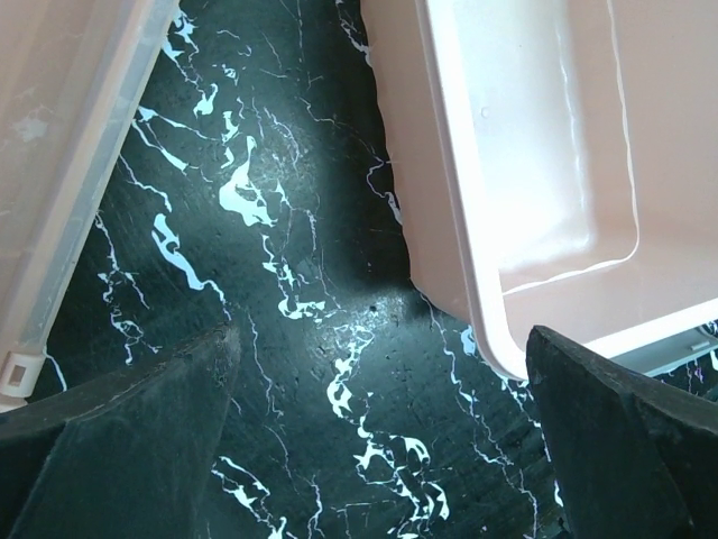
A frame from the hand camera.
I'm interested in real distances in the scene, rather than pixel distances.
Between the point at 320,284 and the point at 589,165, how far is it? 23.3 cm
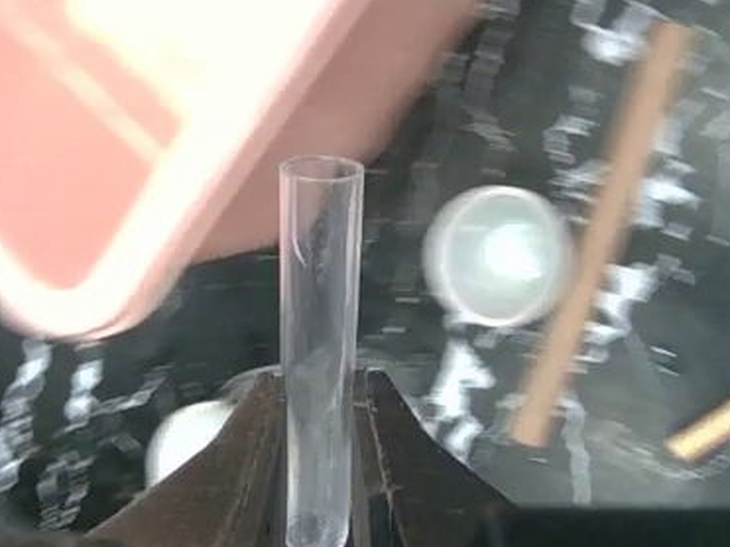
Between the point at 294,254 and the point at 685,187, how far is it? 19.8 cm
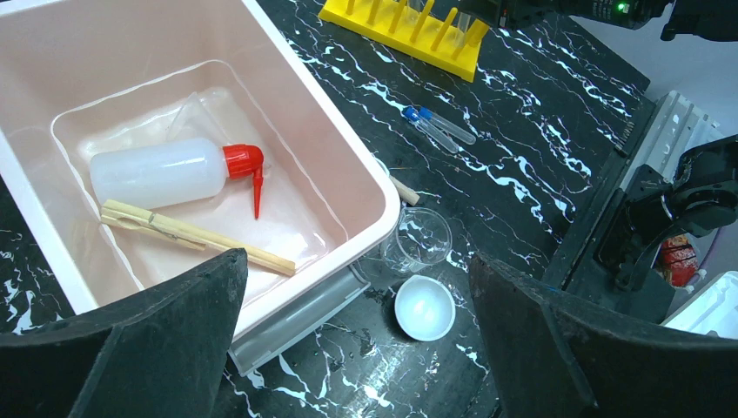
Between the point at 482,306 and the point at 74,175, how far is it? 36.3 cm
